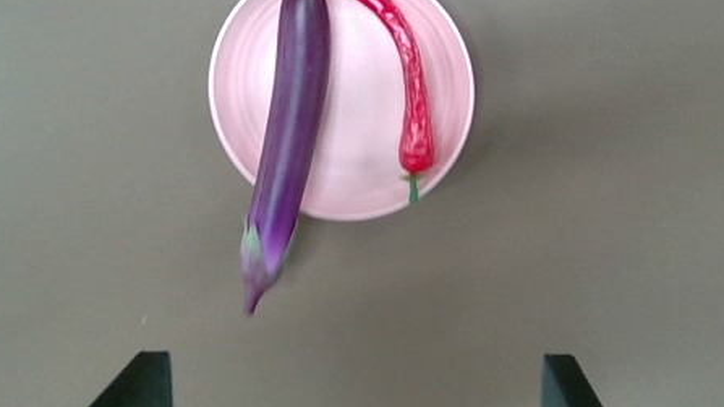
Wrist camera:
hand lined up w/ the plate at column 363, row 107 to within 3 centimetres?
nope
